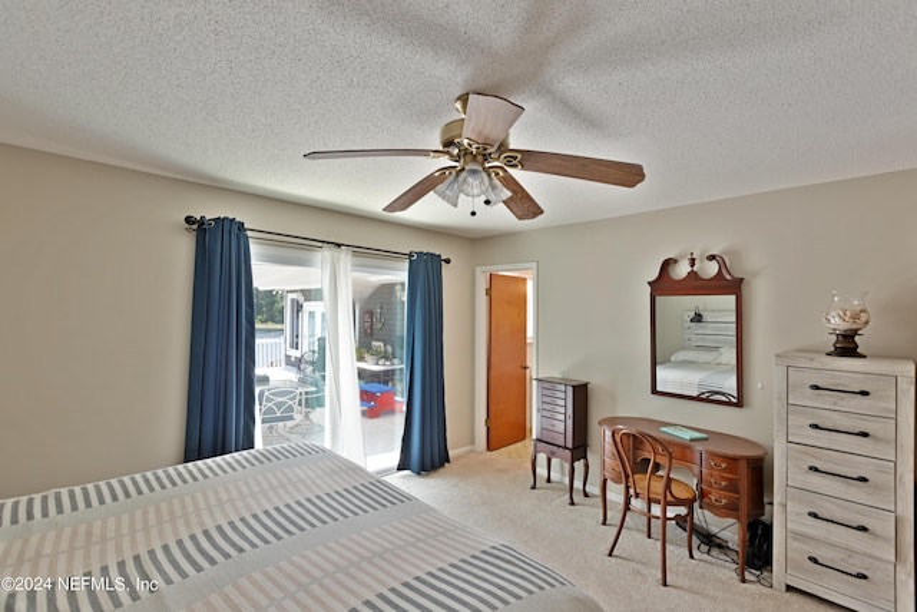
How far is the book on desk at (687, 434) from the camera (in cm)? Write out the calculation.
Endpoints: (660, 426), (707, 440)
Actual span: about 33.7 cm
Apparent span = sqrt((707 - 660)^2 + (440 - 426)^2) = 49 px
Focal length: about 420 px
Depth = focal length * actual span / apparent span = 420 * 33.7 / 49 = 288.9 cm
